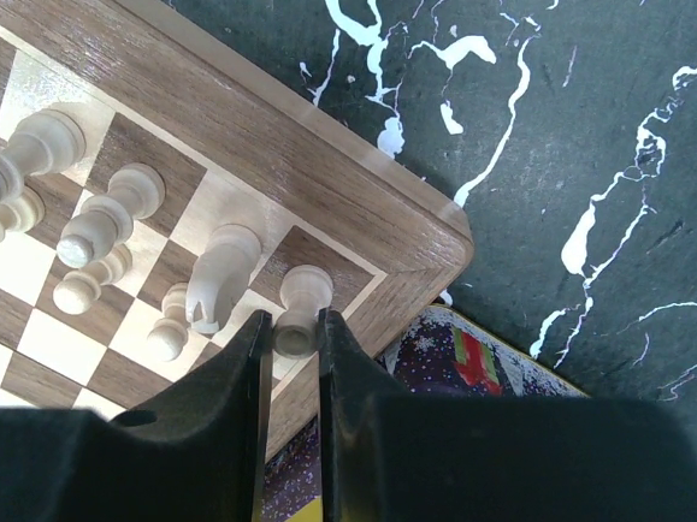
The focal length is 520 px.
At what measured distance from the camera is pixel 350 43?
155 millimetres

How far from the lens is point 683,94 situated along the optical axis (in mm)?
155

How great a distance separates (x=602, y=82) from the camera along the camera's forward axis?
155mm

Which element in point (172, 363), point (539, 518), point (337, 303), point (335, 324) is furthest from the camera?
point (172, 363)

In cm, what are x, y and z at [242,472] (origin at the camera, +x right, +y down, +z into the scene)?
(-2.0, 3.9, 9.5)

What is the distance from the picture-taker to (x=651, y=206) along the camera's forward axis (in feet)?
0.57

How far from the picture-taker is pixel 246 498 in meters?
0.10

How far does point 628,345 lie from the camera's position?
0.673 ft

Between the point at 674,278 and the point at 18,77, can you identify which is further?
the point at 674,278

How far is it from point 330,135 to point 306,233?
31mm

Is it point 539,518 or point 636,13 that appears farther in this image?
point 636,13

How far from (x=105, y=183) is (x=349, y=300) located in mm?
86

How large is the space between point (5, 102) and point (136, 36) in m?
0.05

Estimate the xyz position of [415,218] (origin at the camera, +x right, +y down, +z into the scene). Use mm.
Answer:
(20, -13, 157)

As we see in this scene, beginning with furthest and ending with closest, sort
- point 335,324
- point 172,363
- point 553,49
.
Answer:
point 172,363, point 553,49, point 335,324

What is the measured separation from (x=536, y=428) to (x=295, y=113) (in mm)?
130

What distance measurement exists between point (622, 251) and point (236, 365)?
145 millimetres

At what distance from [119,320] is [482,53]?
0.499 feet

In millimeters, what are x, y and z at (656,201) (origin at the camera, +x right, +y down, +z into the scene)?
(100, -19, 173)

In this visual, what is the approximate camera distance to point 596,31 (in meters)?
0.15

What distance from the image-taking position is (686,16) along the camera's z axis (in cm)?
14.5

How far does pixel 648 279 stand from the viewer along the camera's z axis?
189 millimetres

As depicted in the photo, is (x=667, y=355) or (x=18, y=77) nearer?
(x=18, y=77)
